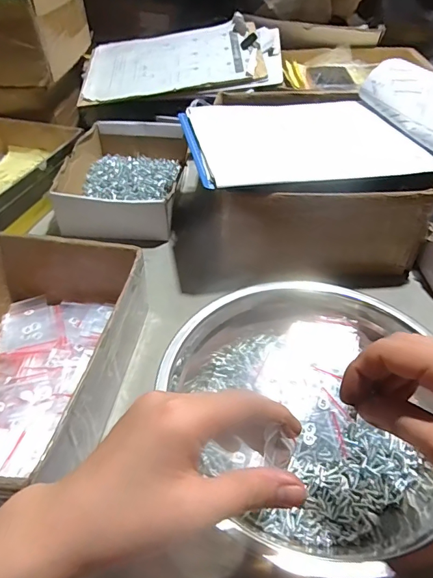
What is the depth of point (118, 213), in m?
0.62
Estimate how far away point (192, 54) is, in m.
0.76
